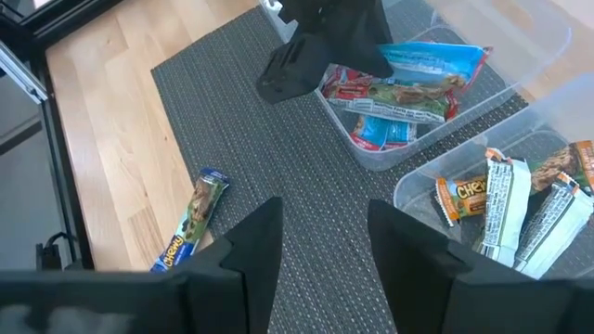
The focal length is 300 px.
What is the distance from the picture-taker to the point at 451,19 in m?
0.35

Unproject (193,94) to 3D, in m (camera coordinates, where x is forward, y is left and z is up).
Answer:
(0.407, 0.137, 0.099)

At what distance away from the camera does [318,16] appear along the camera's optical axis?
193 millimetres

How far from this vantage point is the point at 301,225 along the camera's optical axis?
1.036 feet

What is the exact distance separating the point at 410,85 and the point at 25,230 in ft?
1.66

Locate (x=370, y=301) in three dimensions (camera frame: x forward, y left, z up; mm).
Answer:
(277, -70, -124)

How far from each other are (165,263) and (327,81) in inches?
10.02

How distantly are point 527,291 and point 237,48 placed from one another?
0.43 metres

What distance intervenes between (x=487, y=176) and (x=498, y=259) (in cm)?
6.7

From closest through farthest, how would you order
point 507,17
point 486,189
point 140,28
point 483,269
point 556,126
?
point 483,269
point 486,189
point 556,126
point 507,17
point 140,28

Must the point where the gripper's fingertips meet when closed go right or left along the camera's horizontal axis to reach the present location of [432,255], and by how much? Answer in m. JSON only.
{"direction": "right", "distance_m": 0.020}

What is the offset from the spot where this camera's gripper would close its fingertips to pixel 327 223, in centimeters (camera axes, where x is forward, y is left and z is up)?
(20.1, -2.3, -3.9)

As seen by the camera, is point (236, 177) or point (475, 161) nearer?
point (475, 161)

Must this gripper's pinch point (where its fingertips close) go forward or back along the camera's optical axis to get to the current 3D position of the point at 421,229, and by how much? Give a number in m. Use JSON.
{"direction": "back", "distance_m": 0.029}

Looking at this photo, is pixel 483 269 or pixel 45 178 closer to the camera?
pixel 483 269

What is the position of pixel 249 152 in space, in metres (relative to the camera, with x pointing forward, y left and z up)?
(0.358, 0.054, 0.018)

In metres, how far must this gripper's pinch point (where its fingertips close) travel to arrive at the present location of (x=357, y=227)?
0.20

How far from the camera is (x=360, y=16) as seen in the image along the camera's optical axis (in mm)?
211

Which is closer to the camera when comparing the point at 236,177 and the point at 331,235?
the point at 331,235

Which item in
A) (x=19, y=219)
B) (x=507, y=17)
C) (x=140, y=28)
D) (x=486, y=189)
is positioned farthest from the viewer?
(x=140, y=28)

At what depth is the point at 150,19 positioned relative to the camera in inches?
18.73

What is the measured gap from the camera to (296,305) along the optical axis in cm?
29.1

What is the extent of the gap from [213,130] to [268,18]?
178 millimetres

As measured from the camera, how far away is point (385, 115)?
291 millimetres

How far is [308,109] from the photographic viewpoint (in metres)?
0.36

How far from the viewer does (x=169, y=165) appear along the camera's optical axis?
0.38 meters

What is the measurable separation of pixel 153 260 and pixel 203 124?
17.2 cm
